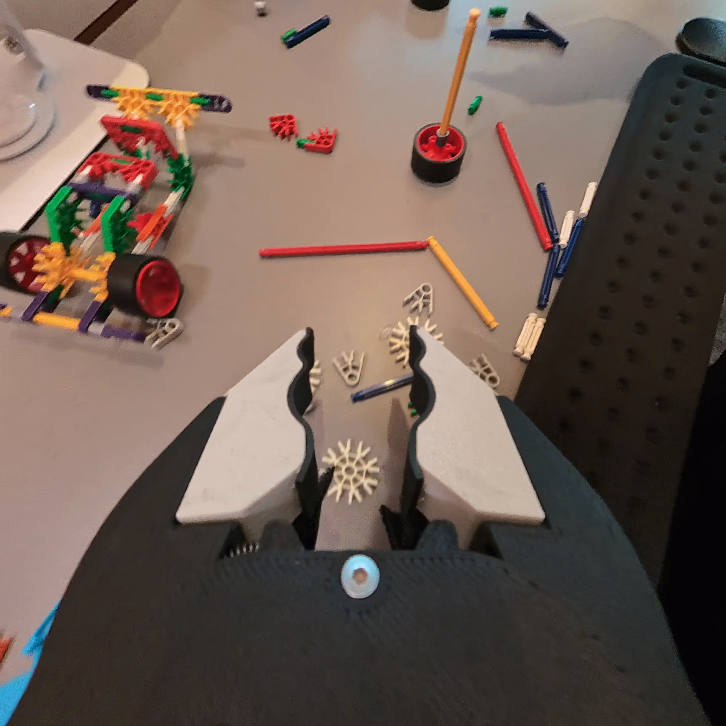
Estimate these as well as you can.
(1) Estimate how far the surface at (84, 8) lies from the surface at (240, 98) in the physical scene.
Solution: Close to 219 mm.
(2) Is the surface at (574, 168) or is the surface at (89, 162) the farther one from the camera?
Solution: The more distant is the surface at (574, 168).
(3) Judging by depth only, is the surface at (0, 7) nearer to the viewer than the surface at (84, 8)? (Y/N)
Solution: Y
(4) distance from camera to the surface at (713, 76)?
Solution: The surface at (713, 76) sits about 266 mm away.
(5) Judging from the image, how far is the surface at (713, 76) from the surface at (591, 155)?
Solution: My estimate is 125 mm.
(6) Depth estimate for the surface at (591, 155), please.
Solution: 267 mm from the camera.
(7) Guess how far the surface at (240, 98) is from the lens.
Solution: 286 mm or so.
